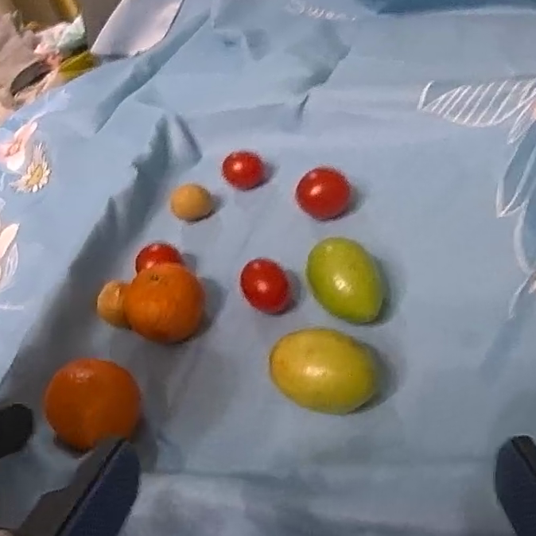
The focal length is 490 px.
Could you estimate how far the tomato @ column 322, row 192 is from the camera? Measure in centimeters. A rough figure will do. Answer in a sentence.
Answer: It's 27 cm away.
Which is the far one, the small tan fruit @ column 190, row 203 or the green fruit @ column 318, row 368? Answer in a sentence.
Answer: That's the small tan fruit.
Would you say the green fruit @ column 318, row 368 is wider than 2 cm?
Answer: yes
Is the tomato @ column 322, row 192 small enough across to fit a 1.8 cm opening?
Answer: no
